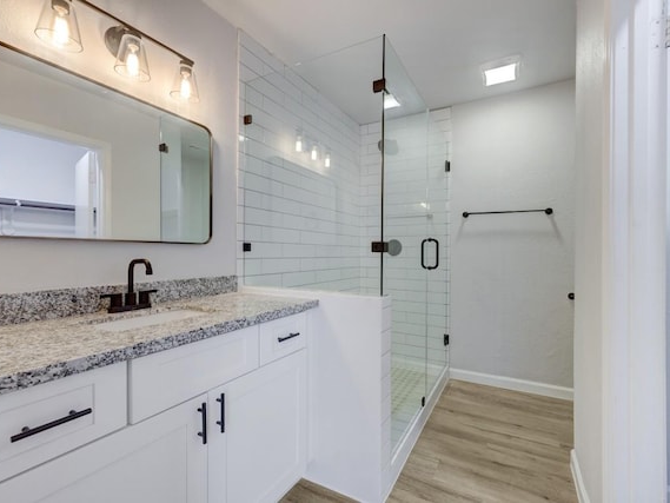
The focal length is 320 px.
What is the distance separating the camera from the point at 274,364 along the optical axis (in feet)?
4.45

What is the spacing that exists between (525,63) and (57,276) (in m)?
2.92

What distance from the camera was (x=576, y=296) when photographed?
1.61 meters

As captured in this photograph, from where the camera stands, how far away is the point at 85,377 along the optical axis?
0.78 metres

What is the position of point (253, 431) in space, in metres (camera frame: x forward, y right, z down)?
(1.25, -0.32, 0.71)

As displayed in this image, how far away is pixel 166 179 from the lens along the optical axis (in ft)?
5.10

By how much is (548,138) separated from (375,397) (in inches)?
94.4

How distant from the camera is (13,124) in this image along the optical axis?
110cm

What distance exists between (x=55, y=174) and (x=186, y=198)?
0.52 metres

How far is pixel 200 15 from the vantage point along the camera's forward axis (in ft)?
5.61

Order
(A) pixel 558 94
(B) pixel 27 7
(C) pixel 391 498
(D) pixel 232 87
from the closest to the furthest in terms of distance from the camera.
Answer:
(B) pixel 27 7, (C) pixel 391 498, (D) pixel 232 87, (A) pixel 558 94

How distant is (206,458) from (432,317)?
2022mm

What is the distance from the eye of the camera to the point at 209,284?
5.67 ft

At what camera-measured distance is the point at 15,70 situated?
110cm

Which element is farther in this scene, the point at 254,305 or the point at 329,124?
the point at 329,124

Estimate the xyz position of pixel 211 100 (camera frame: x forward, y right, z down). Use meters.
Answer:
(1.77, -0.68, -0.83)

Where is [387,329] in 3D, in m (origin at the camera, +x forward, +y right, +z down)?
(1.52, 0.26, 0.37)

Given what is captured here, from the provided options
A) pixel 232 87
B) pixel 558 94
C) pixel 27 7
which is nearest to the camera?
pixel 27 7

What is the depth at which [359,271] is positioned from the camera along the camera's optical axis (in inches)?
78.4

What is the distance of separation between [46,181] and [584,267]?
220 centimetres

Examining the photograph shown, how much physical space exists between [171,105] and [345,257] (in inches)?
59.5

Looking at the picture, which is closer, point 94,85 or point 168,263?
point 94,85

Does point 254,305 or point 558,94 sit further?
point 558,94
